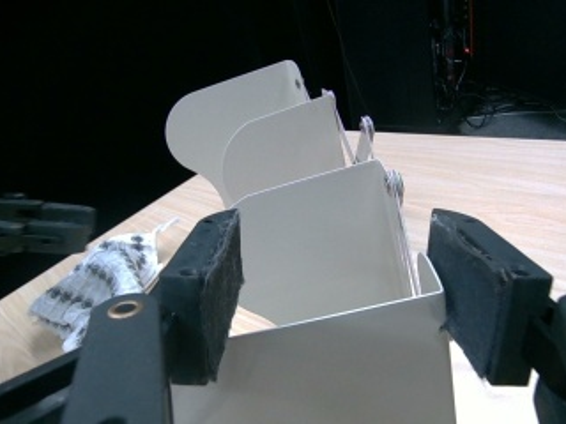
| farther from lens, pixel (324, 52) or pixel (244, 101) | pixel (324, 52) |
| farther item, pixel (154, 147) vs pixel (48, 244) | pixel (154, 147) |
| Euclidean pixel (183, 343)–pixel (103, 90) | 128 cm |
| closer one (pixel (183, 343), pixel (432, 46)) | pixel (183, 343) |
| depth to pixel (103, 90) | 118 cm |
